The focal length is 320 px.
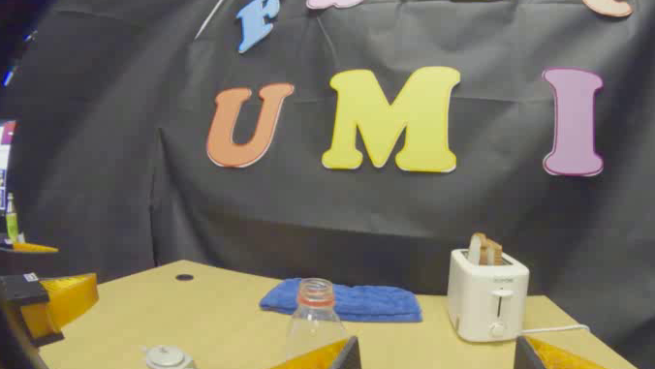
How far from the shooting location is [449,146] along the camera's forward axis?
70.0 centimetres

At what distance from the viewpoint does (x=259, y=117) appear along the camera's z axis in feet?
3.322

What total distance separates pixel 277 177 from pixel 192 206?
43.0 centimetres

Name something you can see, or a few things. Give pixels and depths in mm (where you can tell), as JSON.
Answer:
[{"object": "bottle", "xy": [315, 323], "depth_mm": 238}, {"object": "teapot", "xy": [172, 365]}]

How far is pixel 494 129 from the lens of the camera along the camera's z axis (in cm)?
64.4

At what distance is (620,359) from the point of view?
24.8 centimetres

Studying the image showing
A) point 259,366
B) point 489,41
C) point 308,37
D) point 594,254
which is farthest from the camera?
point 308,37

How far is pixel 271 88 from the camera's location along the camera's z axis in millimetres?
1015

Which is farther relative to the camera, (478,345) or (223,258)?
(223,258)

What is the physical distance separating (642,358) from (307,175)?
1.114 metres

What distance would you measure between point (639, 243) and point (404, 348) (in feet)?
1.986

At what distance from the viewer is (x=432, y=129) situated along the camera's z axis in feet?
2.375

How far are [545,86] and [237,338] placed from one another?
3.021 ft

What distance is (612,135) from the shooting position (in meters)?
0.473

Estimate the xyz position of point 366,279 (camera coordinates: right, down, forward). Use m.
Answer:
(0.095, 0.290, 0.799)

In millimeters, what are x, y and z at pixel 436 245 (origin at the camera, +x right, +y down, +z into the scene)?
(262, 171, 706)

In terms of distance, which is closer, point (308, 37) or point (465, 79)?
point (465, 79)

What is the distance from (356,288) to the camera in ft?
2.431
